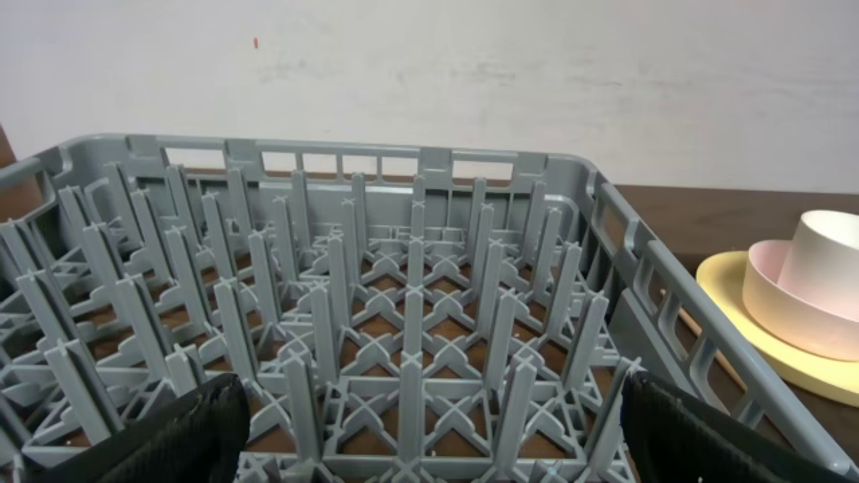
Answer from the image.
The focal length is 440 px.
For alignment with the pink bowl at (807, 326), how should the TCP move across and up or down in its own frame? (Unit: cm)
right 28.6, then down 13.0

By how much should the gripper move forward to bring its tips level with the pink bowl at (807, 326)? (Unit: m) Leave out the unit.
0.198

